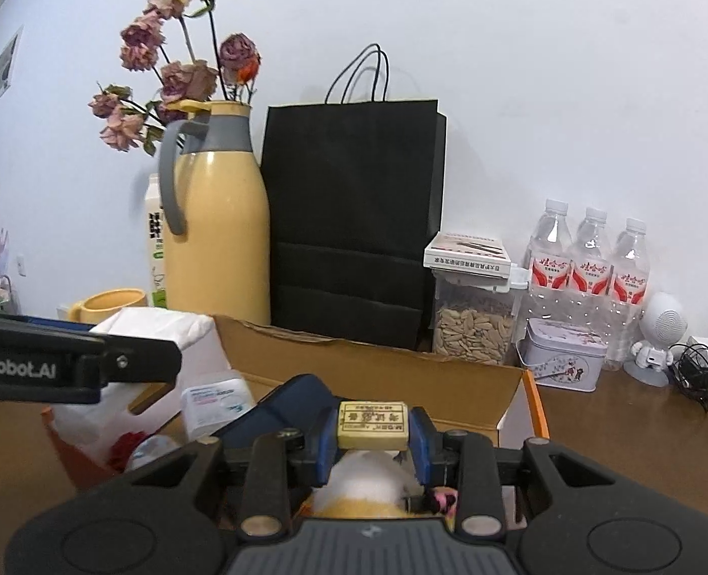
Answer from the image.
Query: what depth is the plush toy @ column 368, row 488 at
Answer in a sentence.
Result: The distance between the lens and the plush toy @ column 368, row 488 is 0.188 m.
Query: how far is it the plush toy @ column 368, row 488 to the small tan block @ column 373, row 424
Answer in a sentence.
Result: Measured in 3D, the distance from the plush toy @ column 368, row 488 to the small tan block @ column 373, row 424 is 0.080 m.
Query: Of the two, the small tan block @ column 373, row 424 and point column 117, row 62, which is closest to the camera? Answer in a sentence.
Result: In the comparison between the small tan block @ column 373, row 424 and point column 117, row 62, the closer to the camera is the small tan block @ column 373, row 424.
